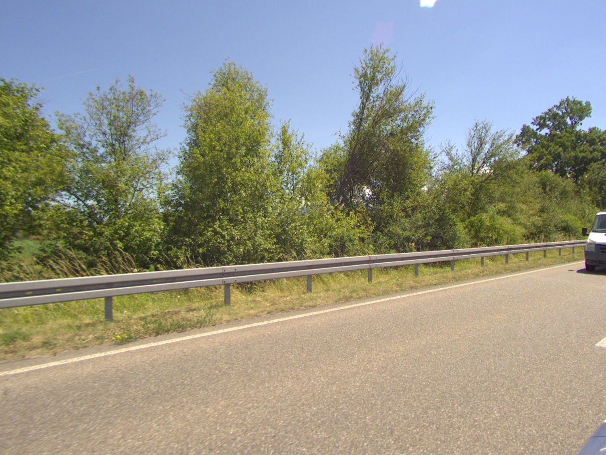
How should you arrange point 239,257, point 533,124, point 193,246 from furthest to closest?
1. point 533,124
2. point 239,257
3. point 193,246

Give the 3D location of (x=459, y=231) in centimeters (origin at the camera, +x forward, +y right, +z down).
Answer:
(1728, 672, 15)

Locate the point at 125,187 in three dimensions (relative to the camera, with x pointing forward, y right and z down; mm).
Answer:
(9633, -4308, -925)

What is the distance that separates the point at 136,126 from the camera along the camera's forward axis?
11221 mm

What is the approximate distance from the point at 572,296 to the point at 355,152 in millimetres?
11887

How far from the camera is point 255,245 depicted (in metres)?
10.6

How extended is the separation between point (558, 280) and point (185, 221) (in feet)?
32.4

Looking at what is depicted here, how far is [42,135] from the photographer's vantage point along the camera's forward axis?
13.4 meters

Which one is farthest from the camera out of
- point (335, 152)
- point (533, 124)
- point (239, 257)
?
point (533, 124)

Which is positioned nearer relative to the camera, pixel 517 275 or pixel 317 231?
pixel 517 275

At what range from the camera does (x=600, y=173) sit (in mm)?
41747

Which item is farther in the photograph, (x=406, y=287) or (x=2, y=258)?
(x=2, y=258)

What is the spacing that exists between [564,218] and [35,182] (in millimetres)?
31315

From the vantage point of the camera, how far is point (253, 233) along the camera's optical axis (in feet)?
36.5

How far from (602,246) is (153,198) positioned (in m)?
13.7

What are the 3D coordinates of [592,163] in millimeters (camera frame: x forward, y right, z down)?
(43302, 30915, -6583)

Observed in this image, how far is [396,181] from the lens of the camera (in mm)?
20970

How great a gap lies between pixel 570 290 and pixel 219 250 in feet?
28.5

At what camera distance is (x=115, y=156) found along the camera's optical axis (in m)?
10.6

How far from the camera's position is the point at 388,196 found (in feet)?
58.5

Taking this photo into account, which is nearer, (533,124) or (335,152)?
(335,152)

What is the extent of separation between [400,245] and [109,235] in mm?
10713

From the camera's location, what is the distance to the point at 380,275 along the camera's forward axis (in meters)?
12.6
